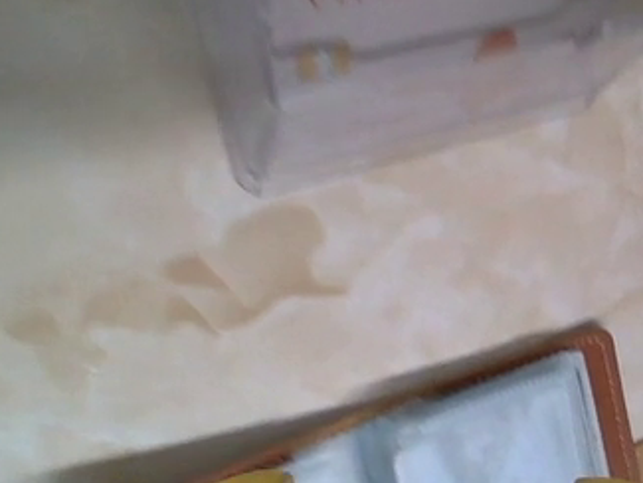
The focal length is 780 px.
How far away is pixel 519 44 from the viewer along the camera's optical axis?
0.192 m

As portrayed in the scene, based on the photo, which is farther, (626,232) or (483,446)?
(626,232)

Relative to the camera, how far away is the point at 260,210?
199 millimetres

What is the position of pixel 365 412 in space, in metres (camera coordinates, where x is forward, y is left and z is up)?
(0.209, -0.012, -0.046)

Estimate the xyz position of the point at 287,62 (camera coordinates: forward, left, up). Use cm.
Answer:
(17.0, 0.7, 3.9)

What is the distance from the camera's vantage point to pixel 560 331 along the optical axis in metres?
0.224

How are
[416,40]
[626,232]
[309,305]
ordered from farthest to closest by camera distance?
[626,232] → [309,305] → [416,40]

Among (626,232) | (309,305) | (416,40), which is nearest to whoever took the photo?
(416,40)

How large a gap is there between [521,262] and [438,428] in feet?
0.174

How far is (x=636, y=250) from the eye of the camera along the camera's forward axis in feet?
0.752

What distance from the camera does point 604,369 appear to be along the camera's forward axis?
22.4 cm

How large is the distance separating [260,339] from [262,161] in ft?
0.147

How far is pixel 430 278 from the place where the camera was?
212 mm

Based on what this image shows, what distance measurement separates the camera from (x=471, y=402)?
20.5 cm

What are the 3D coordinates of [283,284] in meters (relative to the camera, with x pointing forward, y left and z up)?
(0.202, 0.009, -0.011)

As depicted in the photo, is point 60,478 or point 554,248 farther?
point 554,248

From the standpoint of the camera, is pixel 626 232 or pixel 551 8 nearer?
pixel 551 8

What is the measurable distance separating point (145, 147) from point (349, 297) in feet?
0.207

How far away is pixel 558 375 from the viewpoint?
212 millimetres

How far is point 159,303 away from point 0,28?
71 millimetres

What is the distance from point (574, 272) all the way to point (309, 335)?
0.081 metres

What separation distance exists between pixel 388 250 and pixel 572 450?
78mm

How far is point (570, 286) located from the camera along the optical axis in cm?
22.4
